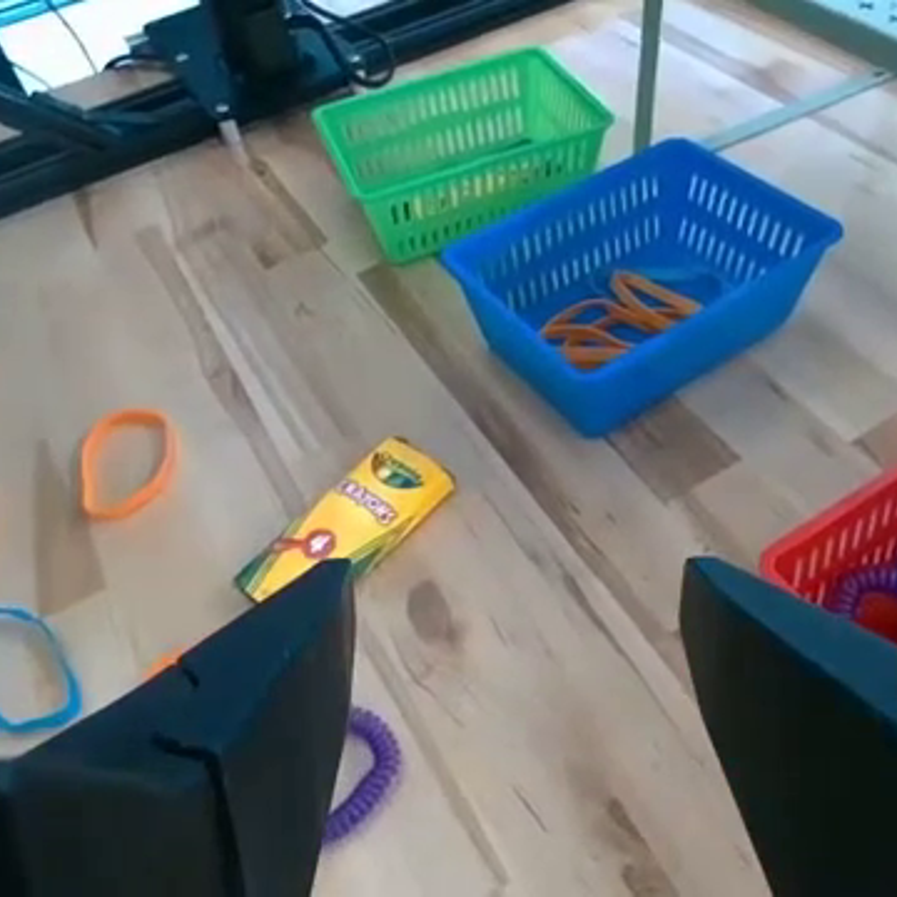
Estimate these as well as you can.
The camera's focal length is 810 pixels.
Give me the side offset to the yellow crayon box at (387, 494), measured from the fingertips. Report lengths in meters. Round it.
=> left: 0.04 m
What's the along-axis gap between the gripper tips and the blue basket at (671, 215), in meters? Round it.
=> 0.36 m
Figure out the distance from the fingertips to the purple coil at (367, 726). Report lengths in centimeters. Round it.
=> 21 cm
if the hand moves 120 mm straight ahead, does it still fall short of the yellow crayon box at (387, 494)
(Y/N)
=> Y
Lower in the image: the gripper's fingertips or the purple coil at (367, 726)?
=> the purple coil at (367, 726)
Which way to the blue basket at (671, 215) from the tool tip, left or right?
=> right
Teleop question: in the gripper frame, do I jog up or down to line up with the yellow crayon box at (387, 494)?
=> down
